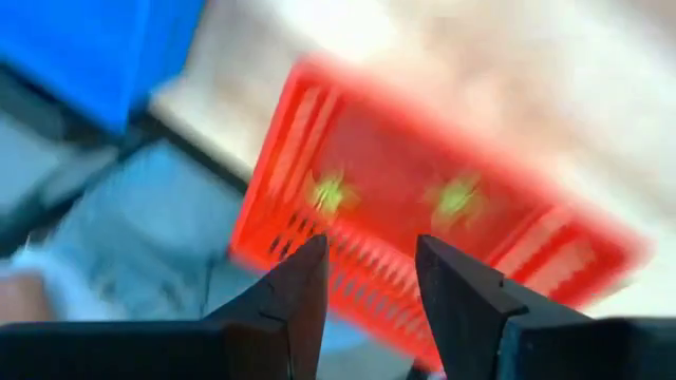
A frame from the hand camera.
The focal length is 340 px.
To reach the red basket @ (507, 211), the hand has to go right.
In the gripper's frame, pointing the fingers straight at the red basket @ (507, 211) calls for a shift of 0.082 metres right and 0.024 metres down.
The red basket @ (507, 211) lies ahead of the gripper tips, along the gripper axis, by 0.081 metres.
